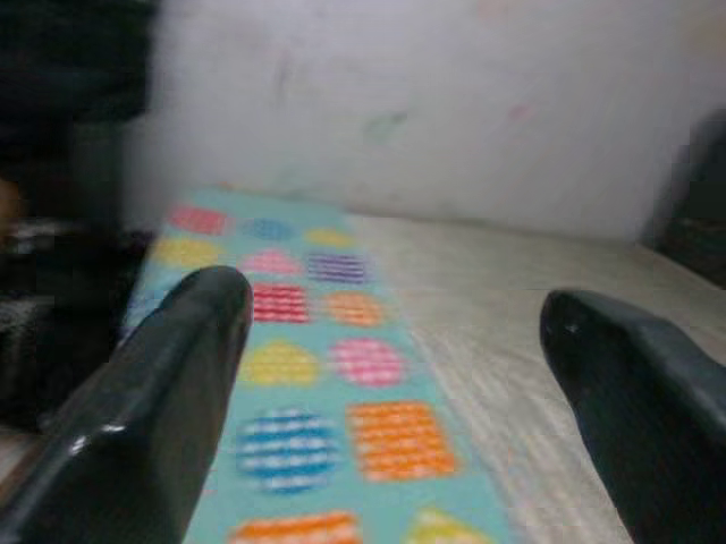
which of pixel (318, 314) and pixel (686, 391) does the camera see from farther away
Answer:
pixel (318, 314)
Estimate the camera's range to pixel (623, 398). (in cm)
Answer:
7 cm
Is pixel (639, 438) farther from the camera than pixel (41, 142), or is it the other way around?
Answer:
pixel (41, 142)
